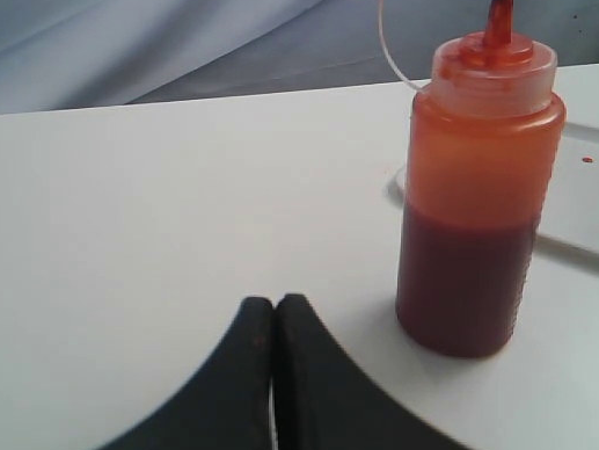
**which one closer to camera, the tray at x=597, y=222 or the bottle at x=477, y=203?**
bottle

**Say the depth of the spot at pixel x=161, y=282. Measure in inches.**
16.4

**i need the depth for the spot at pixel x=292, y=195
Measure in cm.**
50.6

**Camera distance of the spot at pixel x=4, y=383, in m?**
0.348

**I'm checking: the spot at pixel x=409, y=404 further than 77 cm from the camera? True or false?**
false

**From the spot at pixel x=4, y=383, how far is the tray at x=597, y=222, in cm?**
44.1

